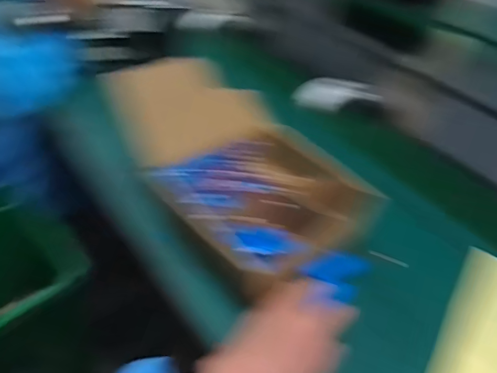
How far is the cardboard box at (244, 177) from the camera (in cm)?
49.1
